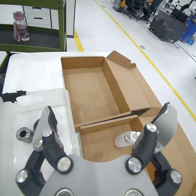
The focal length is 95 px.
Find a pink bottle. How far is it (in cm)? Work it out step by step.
Pixel: (20, 25)
Edge pixels: (15, 11), (22, 40)
Size in the image = √((22 − 15)² + (40 − 11)²) = 30 px
Real size ≈ 22.1 cm
Distance = focal length × real size / size in the image = 95 × 22.1 / 30 = 70.0 cm
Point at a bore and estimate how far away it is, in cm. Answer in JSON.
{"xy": [23, 134], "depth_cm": 26.1}
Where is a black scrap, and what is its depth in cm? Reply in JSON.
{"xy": [13, 96], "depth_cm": 25.6}
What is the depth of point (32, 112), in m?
0.336
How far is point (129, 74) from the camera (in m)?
0.574
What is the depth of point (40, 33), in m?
0.898
